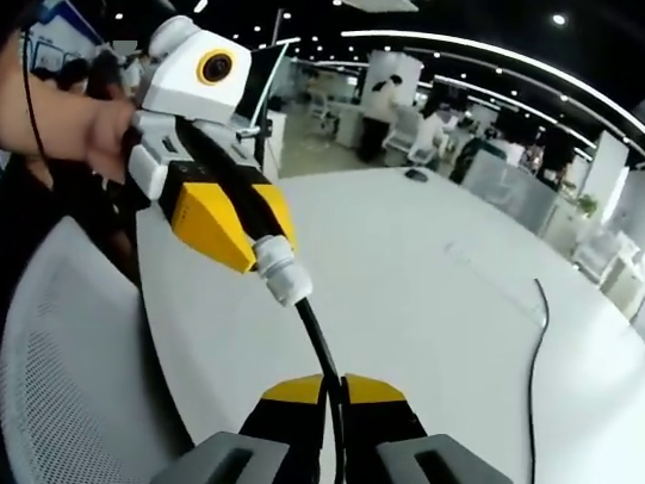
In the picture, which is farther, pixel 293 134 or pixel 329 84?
pixel 329 84

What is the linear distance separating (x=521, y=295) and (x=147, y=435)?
2.278 ft

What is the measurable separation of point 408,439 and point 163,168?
15.0 cm

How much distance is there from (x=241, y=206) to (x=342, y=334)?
9.19 inches

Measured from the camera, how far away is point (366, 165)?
3.34m

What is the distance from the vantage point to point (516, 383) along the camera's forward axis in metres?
0.25

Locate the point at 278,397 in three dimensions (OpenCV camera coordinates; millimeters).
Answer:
(-16, 56, 77)

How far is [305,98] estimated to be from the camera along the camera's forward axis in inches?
187.86

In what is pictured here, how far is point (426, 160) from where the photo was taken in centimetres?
274.0

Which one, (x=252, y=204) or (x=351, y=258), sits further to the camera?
(x=351, y=258)

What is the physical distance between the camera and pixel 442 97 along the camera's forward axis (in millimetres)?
2608

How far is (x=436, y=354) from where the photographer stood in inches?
11.62

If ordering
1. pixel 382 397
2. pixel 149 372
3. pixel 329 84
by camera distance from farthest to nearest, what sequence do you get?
pixel 329 84
pixel 149 372
pixel 382 397

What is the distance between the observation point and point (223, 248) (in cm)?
10.7

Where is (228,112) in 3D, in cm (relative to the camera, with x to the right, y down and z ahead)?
(-7.3, -10.2, 16.9)

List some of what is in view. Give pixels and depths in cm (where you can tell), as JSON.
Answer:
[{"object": "gland", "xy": [280, 270], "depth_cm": 10.9}, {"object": "cable", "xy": [316, 329]}]

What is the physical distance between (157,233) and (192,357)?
0.932 ft

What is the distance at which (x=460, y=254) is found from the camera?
52.0cm
